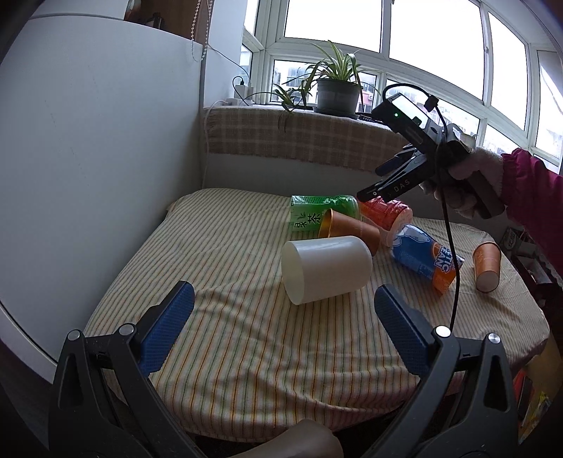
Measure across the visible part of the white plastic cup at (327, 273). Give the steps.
True size ≈ 6.6 cm
Opposite edges: (324, 238), (330, 297)
Size in the image = √((330 - 324)² + (297 - 238)²) = 59 px
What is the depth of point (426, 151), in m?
0.192
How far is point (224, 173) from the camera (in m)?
0.598
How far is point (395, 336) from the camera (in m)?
0.077
